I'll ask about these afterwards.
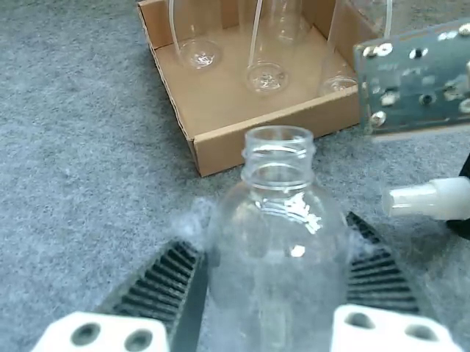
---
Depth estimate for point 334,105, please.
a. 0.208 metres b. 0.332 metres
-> a
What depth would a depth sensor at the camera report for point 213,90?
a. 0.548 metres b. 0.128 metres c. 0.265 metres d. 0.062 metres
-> c
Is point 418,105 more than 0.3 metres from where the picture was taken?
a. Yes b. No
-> b
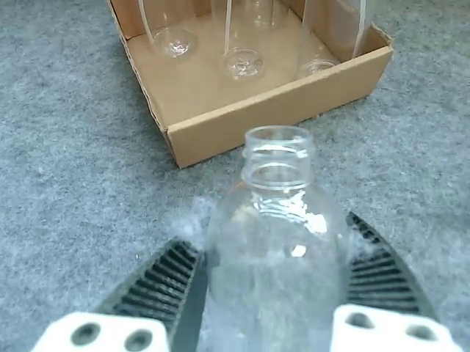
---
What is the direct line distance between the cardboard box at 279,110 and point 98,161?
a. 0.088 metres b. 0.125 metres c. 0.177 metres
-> b
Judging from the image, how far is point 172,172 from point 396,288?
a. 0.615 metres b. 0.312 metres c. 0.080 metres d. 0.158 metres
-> d
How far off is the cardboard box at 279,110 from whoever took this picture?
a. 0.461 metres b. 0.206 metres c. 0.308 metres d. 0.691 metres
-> b
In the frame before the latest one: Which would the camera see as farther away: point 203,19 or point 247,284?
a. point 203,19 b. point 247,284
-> a
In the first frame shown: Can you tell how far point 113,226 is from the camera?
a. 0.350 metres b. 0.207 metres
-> b
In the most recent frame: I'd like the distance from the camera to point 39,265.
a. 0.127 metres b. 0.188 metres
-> b
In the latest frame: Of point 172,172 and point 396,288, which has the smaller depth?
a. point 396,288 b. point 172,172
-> a
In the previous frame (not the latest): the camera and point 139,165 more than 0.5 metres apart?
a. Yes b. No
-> b
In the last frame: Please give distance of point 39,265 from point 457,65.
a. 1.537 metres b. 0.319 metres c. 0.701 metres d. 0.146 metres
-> b
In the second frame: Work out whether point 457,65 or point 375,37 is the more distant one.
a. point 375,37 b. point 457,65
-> b
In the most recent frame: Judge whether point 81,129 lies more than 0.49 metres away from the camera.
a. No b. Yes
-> a
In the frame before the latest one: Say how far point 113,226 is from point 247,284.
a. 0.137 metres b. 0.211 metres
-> a
